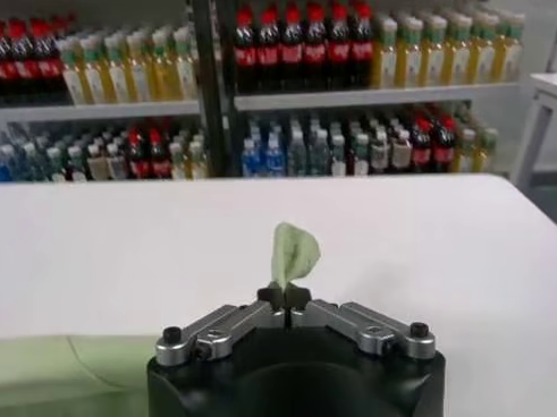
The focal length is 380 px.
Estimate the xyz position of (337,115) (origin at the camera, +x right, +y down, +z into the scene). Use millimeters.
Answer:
(219, -349, 1411)

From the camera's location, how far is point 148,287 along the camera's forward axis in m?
0.34

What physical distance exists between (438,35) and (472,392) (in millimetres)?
1112

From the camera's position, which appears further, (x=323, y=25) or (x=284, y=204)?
(x=323, y=25)

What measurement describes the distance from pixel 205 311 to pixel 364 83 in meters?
1.05

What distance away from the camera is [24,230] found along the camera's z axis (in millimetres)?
434

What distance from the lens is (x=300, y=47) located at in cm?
112.8

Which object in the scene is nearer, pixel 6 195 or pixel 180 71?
pixel 6 195

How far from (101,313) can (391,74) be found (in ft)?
3.59

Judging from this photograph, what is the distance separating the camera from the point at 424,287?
12.82 inches

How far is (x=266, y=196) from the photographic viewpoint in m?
0.48

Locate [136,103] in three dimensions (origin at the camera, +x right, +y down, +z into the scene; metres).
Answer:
(-0.452, -0.333, 1.192)

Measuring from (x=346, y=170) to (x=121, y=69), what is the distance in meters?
0.79

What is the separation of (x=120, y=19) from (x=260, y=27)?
0.58 m

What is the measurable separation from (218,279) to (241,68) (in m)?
0.94

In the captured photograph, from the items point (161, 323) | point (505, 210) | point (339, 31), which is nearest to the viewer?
point (161, 323)

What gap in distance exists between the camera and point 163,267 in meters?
0.36

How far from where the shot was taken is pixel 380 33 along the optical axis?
1112 mm

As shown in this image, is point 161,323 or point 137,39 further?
point 137,39

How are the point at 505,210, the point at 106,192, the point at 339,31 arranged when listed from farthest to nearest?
the point at 339,31 > the point at 106,192 > the point at 505,210

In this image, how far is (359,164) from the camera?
126.7 cm

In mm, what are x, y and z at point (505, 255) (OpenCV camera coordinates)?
(216, 45, 357)

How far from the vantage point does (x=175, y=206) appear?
0.47 metres
